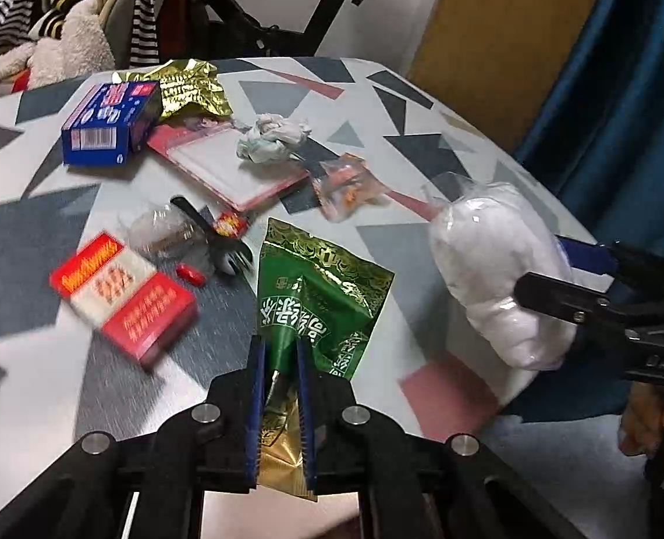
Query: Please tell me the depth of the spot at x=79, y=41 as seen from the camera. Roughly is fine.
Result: about 41 cm
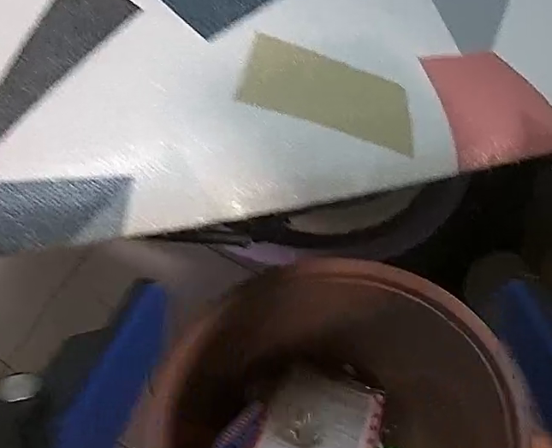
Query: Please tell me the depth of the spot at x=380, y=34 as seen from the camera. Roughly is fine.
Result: about 28 cm
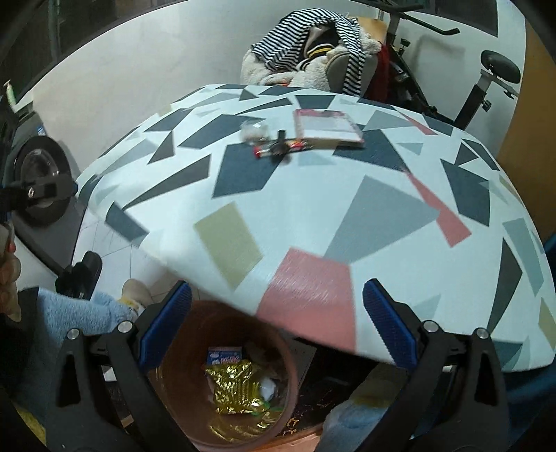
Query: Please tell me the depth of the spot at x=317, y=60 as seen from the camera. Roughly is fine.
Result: about 59 cm
